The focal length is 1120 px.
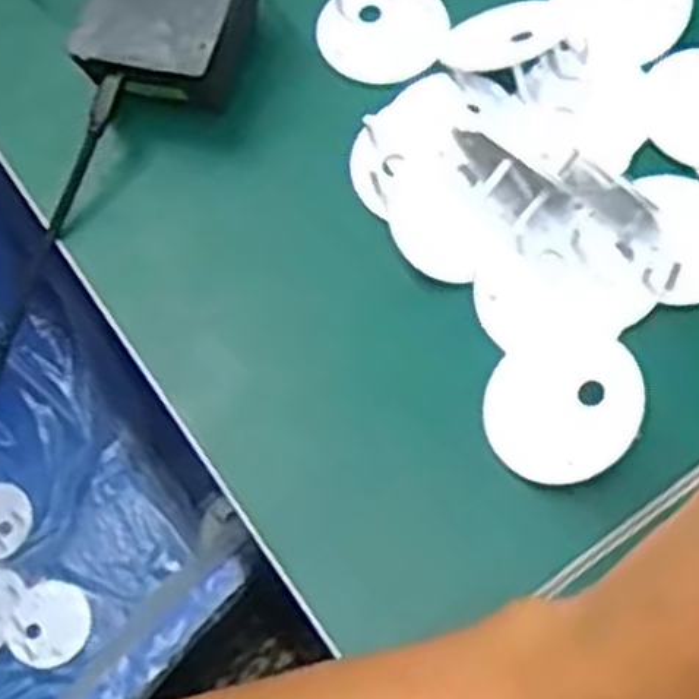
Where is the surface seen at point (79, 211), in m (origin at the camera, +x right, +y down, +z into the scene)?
(-0.122, -0.063, 0.506)

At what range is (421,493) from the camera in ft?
1.410

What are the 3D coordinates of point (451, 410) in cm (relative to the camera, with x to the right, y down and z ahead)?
(4.0, 2.3, 44.0)

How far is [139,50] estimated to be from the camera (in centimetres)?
49.1

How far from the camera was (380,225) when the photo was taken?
1.547 feet

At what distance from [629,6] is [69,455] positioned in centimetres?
57.1

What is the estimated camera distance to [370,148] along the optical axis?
0.491 m

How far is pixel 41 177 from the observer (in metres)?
0.524

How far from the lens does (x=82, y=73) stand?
1.692ft

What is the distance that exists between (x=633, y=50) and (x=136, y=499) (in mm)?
551

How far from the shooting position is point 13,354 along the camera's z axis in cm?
85.0

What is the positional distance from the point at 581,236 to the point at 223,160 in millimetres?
164

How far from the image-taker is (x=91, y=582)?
87.6 cm

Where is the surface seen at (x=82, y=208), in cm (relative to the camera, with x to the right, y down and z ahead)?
(-12.1, -6.5, 50.7)

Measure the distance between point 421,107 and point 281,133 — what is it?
0.214 feet

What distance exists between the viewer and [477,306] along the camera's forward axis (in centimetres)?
46.4
